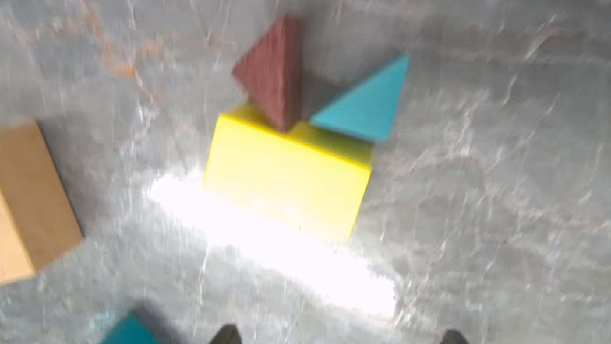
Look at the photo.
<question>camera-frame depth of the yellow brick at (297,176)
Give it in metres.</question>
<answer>0.146</answer>
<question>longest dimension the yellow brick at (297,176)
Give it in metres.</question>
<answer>0.059</answer>
